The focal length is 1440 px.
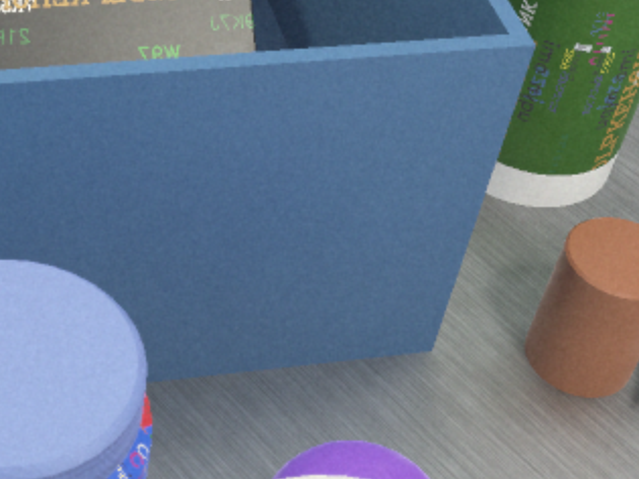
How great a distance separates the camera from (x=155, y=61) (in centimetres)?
35.0

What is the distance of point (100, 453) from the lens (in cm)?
26.8

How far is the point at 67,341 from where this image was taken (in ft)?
0.929

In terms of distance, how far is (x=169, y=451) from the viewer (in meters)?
0.417
